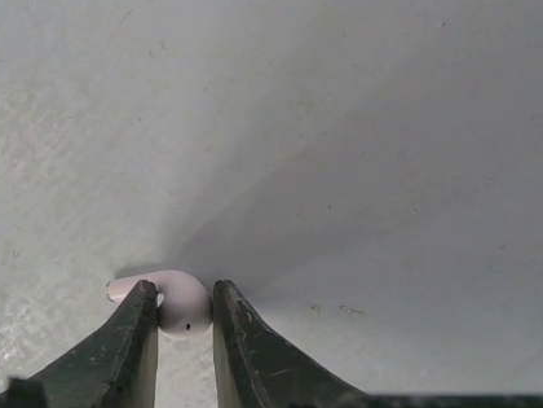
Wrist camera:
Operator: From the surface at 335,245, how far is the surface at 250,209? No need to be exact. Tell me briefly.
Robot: I'd say 2 cm.
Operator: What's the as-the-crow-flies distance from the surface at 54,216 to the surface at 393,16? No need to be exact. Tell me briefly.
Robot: I get 10 cm.
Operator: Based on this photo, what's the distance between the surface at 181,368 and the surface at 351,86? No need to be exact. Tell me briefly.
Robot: My estimate is 9 cm.
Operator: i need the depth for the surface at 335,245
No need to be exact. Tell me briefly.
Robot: 14 cm.
